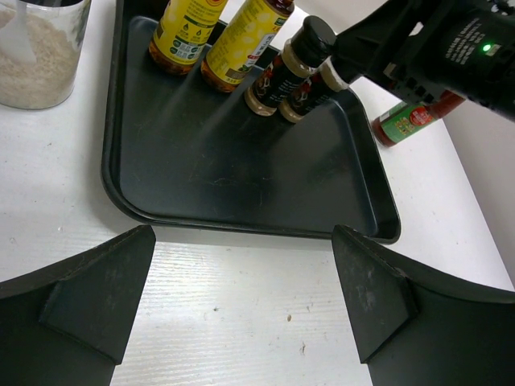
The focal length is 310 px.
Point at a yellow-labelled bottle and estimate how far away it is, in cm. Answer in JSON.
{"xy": [187, 24], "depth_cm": 25.3}
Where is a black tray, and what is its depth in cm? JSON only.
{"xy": [191, 160], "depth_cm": 27.3}
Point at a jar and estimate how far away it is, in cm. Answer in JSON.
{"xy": [47, 28], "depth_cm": 16.4}
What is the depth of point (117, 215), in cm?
21.8
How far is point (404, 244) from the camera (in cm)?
41.9
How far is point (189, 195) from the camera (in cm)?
25.6
